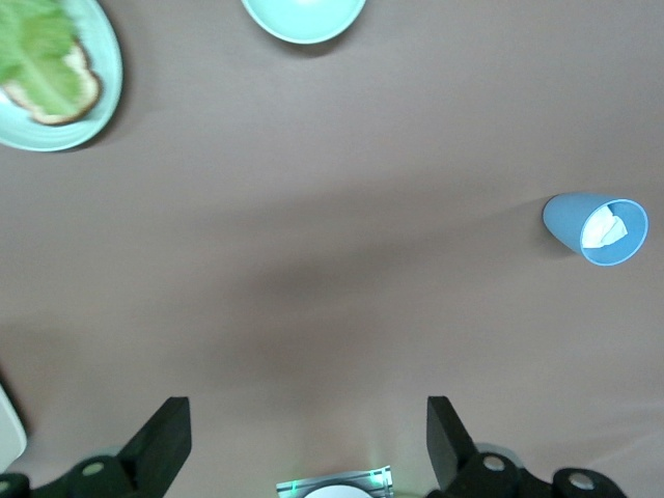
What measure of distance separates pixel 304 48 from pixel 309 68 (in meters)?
0.023

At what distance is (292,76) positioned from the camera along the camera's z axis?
1.561 feet

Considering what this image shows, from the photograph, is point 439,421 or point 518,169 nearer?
point 439,421

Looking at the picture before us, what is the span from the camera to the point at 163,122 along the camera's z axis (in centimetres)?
48.5

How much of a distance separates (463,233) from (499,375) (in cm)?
25.0

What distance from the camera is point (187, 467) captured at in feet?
2.182

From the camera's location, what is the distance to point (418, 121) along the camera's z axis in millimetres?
501

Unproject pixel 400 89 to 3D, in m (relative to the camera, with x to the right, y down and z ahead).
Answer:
(0.080, -0.199, 0.487)

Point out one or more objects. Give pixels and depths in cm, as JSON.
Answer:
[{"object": "greyer cup", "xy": [598, 228], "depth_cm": 49.8}]

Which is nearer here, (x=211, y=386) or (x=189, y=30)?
(x=189, y=30)

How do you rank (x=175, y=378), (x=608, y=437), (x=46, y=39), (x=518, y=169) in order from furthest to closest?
(x=608, y=437) → (x=175, y=378) → (x=518, y=169) → (x=46, y=39)

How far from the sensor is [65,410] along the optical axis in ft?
2.018

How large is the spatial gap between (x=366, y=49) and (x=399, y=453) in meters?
0.622

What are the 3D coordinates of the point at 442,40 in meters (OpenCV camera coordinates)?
(0.127, -0.251, 0.471)

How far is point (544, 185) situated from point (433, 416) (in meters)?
0.492

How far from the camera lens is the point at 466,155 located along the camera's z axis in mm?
518

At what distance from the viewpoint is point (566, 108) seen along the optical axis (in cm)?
50.5

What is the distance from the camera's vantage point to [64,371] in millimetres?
592
